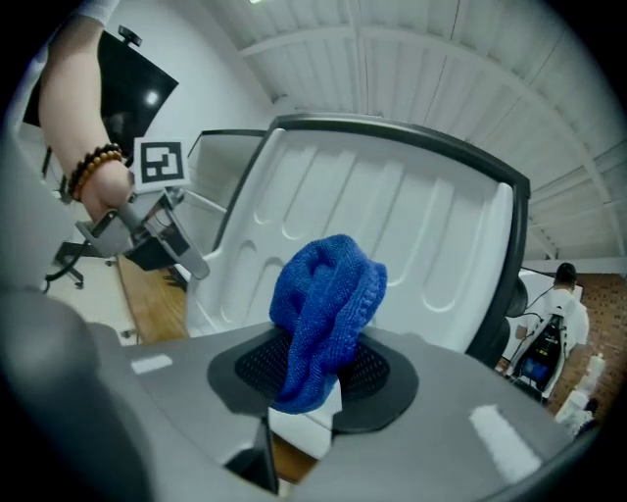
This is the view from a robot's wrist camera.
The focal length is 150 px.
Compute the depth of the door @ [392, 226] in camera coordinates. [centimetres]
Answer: About 14.6 cm.
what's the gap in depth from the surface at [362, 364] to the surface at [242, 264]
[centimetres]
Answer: 15.2 cm more distance.
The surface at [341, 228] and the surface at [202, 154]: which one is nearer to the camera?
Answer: It's the surface at [341, 228].
